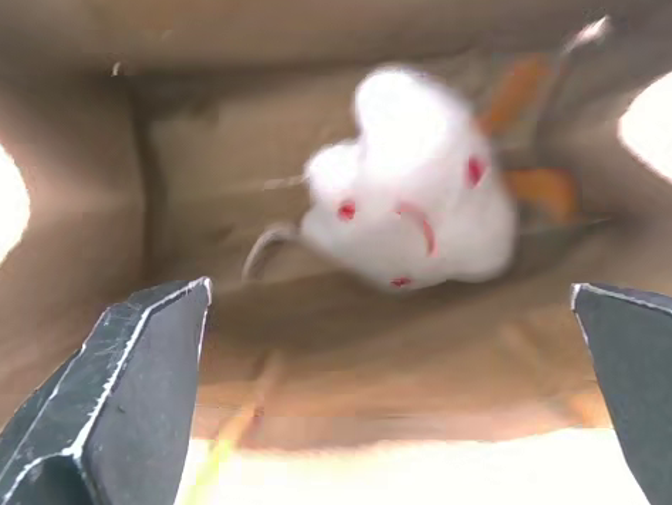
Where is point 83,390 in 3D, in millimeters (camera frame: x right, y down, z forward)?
(-29, 16, 66)

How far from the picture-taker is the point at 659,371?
0.258 feet

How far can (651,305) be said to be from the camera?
8.2 centimetres

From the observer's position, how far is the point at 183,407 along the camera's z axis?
0.089m

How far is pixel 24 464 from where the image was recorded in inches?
2.27

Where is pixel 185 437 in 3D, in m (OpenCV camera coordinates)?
(-0.023, 0.028, 0.088)

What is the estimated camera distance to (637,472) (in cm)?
8.6

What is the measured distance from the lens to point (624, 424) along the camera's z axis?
0.290ft

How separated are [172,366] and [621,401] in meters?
0.070

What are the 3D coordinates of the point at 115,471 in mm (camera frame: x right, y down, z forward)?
(-25, 25, 64)

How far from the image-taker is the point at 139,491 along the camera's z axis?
0.070 metres

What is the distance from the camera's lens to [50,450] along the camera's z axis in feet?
0.192

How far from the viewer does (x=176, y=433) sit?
0.275 ft
